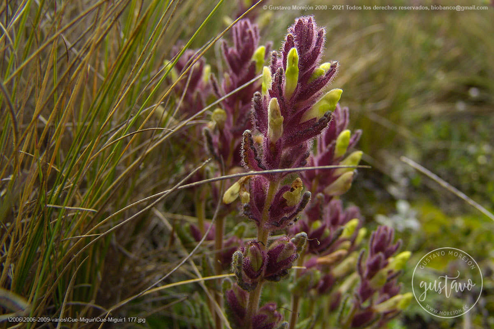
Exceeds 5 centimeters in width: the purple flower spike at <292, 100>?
No
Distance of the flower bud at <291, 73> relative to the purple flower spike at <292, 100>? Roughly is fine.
1 centimeter
